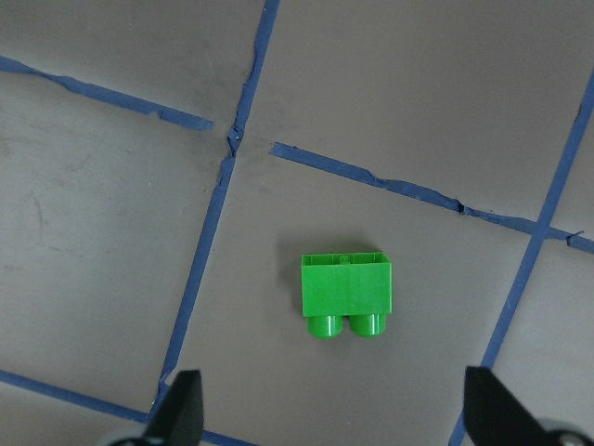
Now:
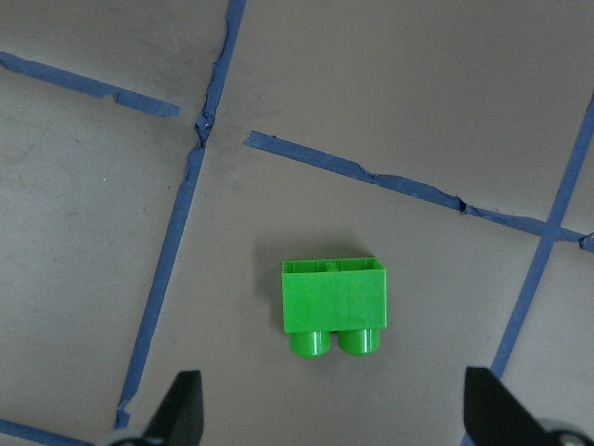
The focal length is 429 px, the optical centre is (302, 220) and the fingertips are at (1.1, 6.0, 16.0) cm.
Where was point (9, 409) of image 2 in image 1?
[68, 380]
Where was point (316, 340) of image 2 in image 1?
[330, 323]
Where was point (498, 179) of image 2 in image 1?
[493, 184]
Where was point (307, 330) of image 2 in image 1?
[323, 314]
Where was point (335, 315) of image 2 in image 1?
[347, 302]
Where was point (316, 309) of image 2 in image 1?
[331, 297]
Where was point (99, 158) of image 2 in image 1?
[146, 166]
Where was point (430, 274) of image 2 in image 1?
[431, 267]
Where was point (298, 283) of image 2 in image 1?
[315, 274]
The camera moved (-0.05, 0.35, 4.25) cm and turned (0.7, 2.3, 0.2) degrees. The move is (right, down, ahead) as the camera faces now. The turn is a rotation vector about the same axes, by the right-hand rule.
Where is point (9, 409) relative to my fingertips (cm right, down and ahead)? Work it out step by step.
Same point in image 1: (68, 380)
Lens distortion: small
Without the rotation = (68, 380) rotated by (-0.7, -2.3, -0.2) degrees = (45, 391)
Shift in x = 45 − 9 = 36 px
Pixels from centre = 45 − 302 = -257 px
Depth = (focal length × move right − pixels from centre × move ahead) / shift = (429 × (-0.05) − (-257) × 4.25) / 36 = (-21.45 − (-1092.25)) / 36 = 1070.8 / 36 = 29.7 cm
Right of the camera ≈ -20.5 cm
Down from the camera ≈ 13.2 cm
From the fingertips = (right, down, depth) − fingertips = (-20.5, 13.2, 29.7) − (1.1, 6.0, 16.0) = (-21.6, 7.2, 13.7) cm
Between the fingers? no
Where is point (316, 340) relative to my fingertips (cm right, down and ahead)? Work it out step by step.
Same point in image 1: (330, 323)
Lens distortion: small
Without the rotation = (330, 323) rotated by (-0.7, -2.3, -0.2) degrees = (313, 328)
Shift in y = 328 − 340 = -12 px
Pixels from centre = 328 − 220 = 108 px
Depth = (focal length × move down − pixels from centre × move ahead) / shift = (429 × 0.35 − 108 × 4.25) / (-12) = (150.15 − 459) / (-12) = -308.85 / (-12) = 25.7 cm
Right of the camera = (x − centre x) × depth / focal length = (316 − 302) × 25.7 / 429 = 0.8 cm
Down from the camera = (y − centre y) × depth / focal length = (340 − 220) × 25.7 / 429 = 7.2 cm
From the fingertips = (right, down, depth) − fingertips = (0.8, 7.2, 25.7) − (1.1, 6.0, 16.0) = (-0.3, 1.2, 9.7) cm
Between the fingers? no
